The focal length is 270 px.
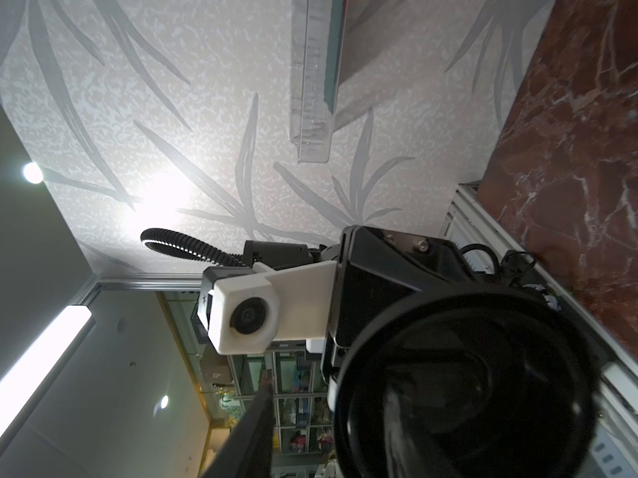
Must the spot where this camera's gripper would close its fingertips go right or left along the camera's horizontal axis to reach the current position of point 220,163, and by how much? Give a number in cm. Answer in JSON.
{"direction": "left", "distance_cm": 21.9}

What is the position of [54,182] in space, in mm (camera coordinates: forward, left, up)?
(601, 573, 114)

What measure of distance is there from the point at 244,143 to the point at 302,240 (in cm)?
26.8

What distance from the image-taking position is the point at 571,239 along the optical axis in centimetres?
36.5

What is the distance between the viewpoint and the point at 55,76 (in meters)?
0.493

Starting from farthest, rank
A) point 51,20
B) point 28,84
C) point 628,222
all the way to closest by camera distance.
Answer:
point 28,84
point 51,20
point 628,222

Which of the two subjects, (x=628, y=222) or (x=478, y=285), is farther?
(x=628, y=222)

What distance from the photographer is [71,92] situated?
0.509 metres

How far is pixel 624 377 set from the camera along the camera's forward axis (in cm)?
29.9

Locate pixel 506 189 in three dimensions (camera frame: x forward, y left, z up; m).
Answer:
(0.485, -0.347, 0.085)

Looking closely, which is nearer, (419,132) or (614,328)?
(614,328)

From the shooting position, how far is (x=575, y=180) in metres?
0.362

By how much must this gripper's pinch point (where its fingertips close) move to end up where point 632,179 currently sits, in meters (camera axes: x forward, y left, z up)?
(0.203, -0.357, 0.115)

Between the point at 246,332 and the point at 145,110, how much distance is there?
1.863 feet

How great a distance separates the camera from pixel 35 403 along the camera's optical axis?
52.0 centimetres

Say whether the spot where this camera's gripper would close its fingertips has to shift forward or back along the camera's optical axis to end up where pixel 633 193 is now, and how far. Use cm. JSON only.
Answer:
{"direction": "forward", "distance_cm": 20.1}

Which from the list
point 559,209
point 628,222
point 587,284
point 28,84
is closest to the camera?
point 628,222

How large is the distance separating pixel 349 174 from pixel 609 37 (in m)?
0.427

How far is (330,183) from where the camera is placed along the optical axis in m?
0.636

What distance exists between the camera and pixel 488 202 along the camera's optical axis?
1.749 ft

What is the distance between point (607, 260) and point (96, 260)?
3.349 ft

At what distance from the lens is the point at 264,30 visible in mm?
471

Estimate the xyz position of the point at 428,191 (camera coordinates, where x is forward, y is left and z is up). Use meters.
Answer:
(0.648, -0.268, 0.107)

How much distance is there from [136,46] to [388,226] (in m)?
0.614

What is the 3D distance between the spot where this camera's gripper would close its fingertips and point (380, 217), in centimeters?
62.2

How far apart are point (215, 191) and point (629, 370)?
730 millimetres

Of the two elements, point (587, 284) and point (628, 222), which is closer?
point (628, 222)
